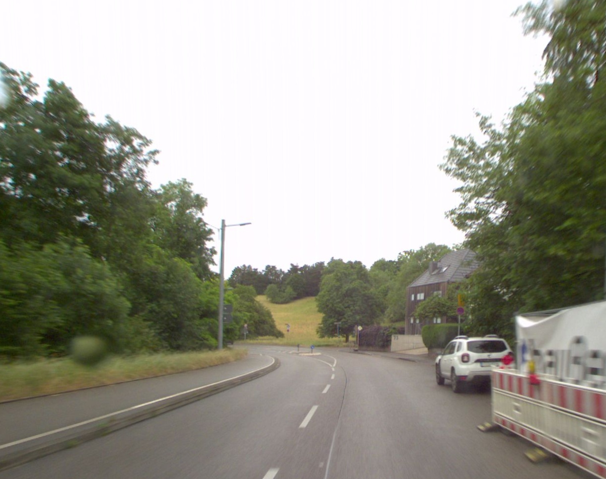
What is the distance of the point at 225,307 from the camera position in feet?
119

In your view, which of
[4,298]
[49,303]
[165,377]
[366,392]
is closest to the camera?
[366,392]

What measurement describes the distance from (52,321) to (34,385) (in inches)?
203

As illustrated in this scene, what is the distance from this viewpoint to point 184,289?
28.2 meters

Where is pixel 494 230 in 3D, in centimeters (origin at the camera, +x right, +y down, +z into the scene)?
(730, -34, 1794)

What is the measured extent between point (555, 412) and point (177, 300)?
24652mm

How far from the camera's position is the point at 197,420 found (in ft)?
31.5

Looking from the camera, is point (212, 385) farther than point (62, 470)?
Yes

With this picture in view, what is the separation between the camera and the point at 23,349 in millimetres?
14844

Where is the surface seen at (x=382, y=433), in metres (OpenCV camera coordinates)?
(1.32, 3.15, 7.45)

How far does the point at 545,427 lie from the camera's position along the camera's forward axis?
5560 millimetres

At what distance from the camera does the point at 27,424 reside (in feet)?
27.4

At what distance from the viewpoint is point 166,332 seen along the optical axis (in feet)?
108

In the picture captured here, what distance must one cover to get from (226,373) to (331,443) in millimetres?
14316

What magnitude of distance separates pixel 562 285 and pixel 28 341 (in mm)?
15805

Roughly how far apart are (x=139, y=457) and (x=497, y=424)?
563 centimetres

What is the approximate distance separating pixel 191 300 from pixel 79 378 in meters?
14.5

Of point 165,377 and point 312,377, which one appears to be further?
point 312,377

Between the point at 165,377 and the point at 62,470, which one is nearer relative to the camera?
the point at 62,470

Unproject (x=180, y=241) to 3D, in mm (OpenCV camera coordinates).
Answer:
(-11794, 590, 50226)

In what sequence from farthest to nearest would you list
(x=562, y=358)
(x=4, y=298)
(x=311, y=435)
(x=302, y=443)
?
1. (x=4, y=298)
2. (x=311, y=435)
3. (x=302, y=443)
4. (x=562, y=358)

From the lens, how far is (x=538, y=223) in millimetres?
12468

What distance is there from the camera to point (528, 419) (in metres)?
6.15
